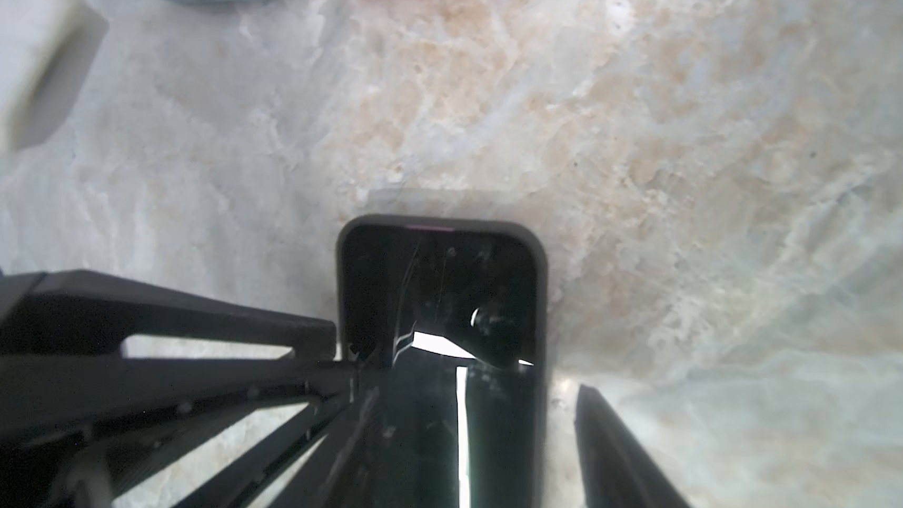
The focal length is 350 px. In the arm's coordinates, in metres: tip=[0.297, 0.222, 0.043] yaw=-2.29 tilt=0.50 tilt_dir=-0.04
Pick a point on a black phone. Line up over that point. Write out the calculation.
Black phone: at (444, 298)
Where the gripper would land: (499, 362)
Error right in the picture ~ -0.019 m
Error up in the picture ~ 0.018 m
Picture right, in the arm's axes = (cos(yaw), sin(yaw)) = (cos(-2.29), sin(-2.29)) = (-0.659, -0.752)
Picture up, in the arm's axes = (-sin(yaw), cos(yaw)) = (0.752, -0.659)
Move = error right * picture right + error up * picture up = -0.019 * (-0.659, -0.752) + 0.018 * (0.752, -0.659) = (0.026, 0.002) m
Goal = tip + move = (0.297, 0.222) + (0.026, 0.002) = (0.323, 0.224) m
Distance to move = sqrt(0.026**2 + 0.002**2) = 0.026 m
Lined up already (within 0.02 m)? 0.026 >= 0.02, so no
